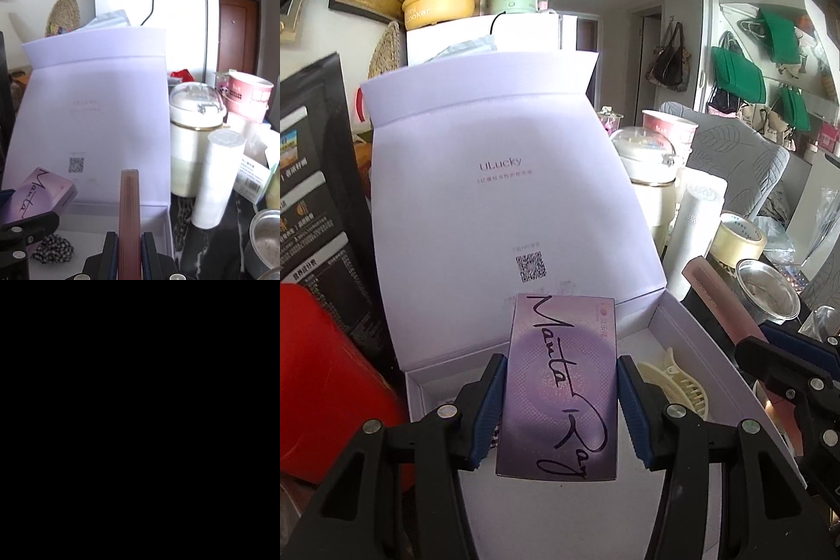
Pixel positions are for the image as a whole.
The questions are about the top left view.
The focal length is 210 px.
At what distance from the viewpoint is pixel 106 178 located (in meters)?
0.234

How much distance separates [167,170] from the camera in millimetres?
236

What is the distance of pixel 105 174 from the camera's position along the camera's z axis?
236 mm

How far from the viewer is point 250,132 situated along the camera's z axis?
1.026 ft

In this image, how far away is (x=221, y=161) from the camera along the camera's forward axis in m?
0.212

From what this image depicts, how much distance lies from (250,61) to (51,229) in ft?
12.643

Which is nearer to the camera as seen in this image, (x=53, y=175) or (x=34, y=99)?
(x=53, y=175)

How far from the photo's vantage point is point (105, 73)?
30.0 centimetres

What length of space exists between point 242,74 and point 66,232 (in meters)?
0.394

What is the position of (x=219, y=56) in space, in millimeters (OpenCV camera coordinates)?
(1347, -1492, 3237)

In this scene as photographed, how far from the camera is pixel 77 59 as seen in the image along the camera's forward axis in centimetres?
31.4

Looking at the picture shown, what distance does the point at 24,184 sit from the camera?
0.170m

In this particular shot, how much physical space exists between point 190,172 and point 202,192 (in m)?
0.040

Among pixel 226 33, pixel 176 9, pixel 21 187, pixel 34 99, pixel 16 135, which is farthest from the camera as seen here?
pixel 226 33

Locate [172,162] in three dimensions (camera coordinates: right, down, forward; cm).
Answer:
(4.5, 3.0, 28.2)

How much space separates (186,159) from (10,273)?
0.237 m

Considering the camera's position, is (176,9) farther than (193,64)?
No
